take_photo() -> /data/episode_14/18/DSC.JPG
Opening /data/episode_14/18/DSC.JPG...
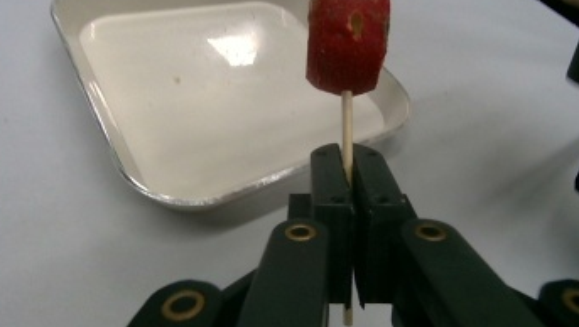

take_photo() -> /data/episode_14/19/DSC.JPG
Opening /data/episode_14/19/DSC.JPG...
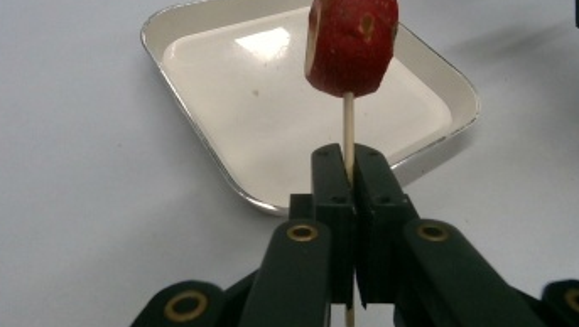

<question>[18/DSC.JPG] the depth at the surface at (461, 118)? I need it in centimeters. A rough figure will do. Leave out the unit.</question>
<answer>23</answer>
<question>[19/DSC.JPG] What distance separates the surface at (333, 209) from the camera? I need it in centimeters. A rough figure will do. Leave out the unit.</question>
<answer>7</answer>
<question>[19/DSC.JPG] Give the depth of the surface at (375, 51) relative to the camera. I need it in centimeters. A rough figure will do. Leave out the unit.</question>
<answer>7</answer>
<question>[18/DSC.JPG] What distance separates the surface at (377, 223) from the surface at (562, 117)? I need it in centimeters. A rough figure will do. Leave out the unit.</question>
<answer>27</answer>
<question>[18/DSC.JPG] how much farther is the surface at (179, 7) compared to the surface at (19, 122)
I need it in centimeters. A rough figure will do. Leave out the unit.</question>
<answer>7</answer>
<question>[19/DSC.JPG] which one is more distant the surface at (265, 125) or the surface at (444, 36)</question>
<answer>surface at (444, 36)</answer>
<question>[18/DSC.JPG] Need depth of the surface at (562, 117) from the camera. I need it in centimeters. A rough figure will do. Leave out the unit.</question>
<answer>26</answer>
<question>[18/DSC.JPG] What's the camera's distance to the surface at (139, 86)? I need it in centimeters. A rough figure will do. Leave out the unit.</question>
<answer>18</answer>
